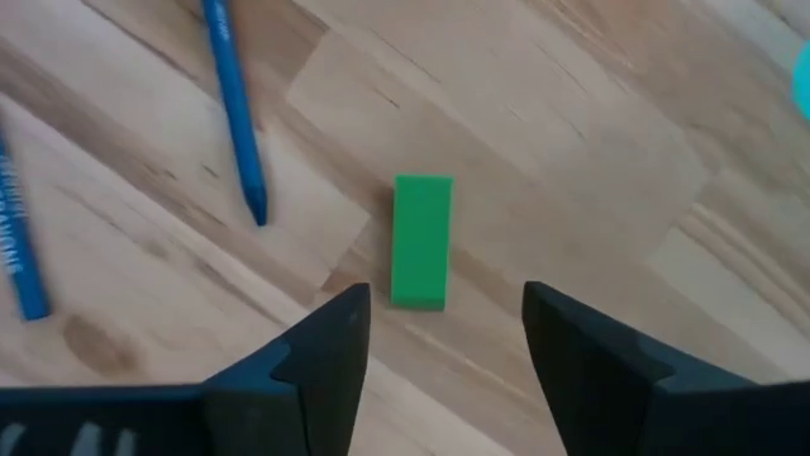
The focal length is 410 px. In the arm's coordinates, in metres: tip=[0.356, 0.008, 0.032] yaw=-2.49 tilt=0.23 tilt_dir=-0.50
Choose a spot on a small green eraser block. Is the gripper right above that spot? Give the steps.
Small green eraser block: at (420, 238)
Where the gripper would land: (453, 266)
Offset right in the picture ≈ -0.011 m
Offset up in the picture ≈ 0.010 m
Picture right, in the arm's axes = (cos(yaw), sin(yaw)) = (cos(-2.49), sin(-2.49)) = (-0.795, -0.606)
Picture up, in the arm's axes = (-sin(yaw), cos(yaw)) = (0.606, -0.795)
Move = offset right * picture right + offset up * picture up = -0.011 * (-0.795, -0.606) + 0.010 * (0.606, -0.795) = (0.015, -0.001) m
Target = tip + move = (0.356, 0.008) + (0.015, -0.001) = (0.371, 0.007) m
Length of the move = sqrt(0.015^2 + (-0.001)^2) = 0.015 m
Lined up (within 0.02 m)? 0.015 < 0.02, so yes
